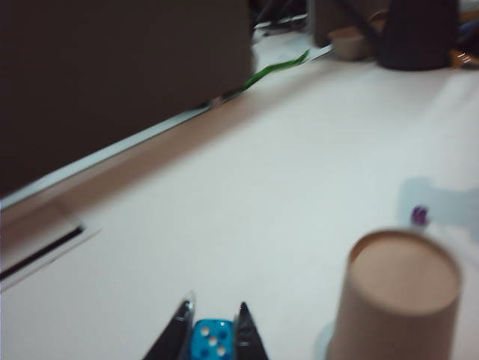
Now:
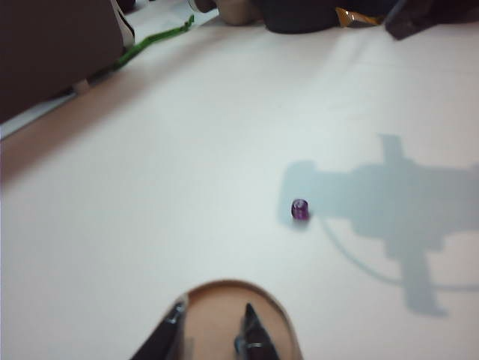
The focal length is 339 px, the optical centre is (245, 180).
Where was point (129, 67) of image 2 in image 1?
[251, 90]
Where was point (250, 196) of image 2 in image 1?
[370, 199]
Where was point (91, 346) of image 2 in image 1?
[246, 286]
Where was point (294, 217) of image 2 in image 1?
[415, 219]
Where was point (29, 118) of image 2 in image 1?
[175, 123]
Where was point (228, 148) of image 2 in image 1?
[347, 161]
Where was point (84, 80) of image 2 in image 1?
[220, 96]
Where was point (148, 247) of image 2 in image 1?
[284, 226]
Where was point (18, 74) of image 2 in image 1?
[177, 86]
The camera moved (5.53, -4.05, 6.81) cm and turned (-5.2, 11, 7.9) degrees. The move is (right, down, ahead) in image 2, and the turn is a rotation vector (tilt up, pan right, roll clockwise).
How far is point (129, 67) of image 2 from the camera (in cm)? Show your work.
Same point in image 1: (251, 90)
Lens distortion: small
With the camera's turn undone = (251, 90) rotated by (5.2, -11, -7.9) degrees = (169, 59)
Disparity in x = 169 - 129 = 40 px
Pixels from centre = 169 - 245 = -76 px
Depth = (focal length * move right - pixels from centre * move ahead) / disparity = (339 * 5.53 - (-76) * 6.81) / 40 = (1874.67 - (-517.56)) / 40 = 2392.23 / 40 = 59.8 cm
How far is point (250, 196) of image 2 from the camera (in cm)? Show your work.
Same point in image 1: (370, 199)
Lens distortion: small
With the camera's turn undone = (370, 199) rotated by (5.2, -11, -7.9) degrees = (300, 156)
Disparity in x = 300 - 250 = 50 px
Pixels from centre = 300 - 245 = 55 px
Depth = (focal length * move right - pixels from centre * move ahead) / disparity = (339 * 5.53 - 55 * 6.81) / 50 = (1874.67 - 374.55) / 50 = 1500.12 / 50 = 30.0 cm
